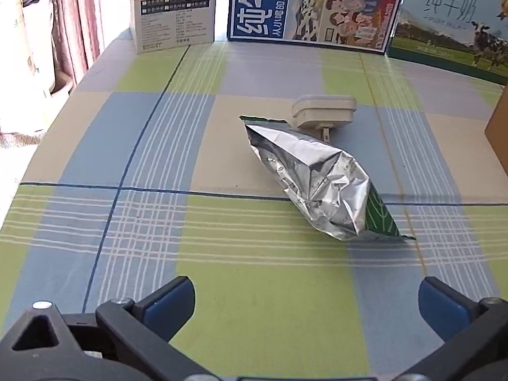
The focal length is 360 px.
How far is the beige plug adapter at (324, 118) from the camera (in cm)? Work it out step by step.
True span ≈ 6.4 cm
Edges: (293, 118), (352, 118)
Span in the image = 352 - 293 = 59 px
Depth = focal length * true span / span in the image = 360 * 6.4 / 59 = 39.1 cm
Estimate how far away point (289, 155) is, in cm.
33.1
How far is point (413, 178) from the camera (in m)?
0.394
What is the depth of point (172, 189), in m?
0.332
